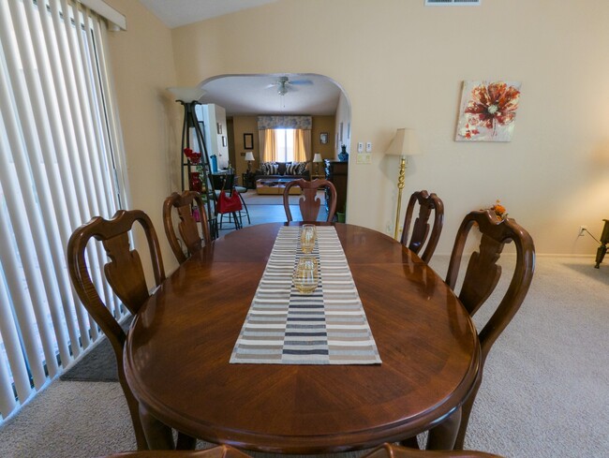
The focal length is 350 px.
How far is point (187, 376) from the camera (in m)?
0.987
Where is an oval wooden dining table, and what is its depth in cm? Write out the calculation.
Pixel: (302, 391)
Opposite edges: (125, 355), (479, 352)
Apparent span = sqrt((479 - 125)^2 + (355 - 352)^2) = 354 px
Real span ≈ 104.4 cm
Depth = focal length * real span / apparent span = 350 * 104.4 / 354 = 103.2 cm
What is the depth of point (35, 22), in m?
1.907
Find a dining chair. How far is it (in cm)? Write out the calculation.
Pixel: (121, 285)
Opposite edges: (106, 219), (145, 448)
Apparent span = sqrt((145 - 106)^2 + (448 - 219)^2) = 232 px
Real span ≈ 92.1 cm
Depth = focal length * real span / apparent span = 350 * 92.1 / 232 = 138.9 cm
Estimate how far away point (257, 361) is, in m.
1.038
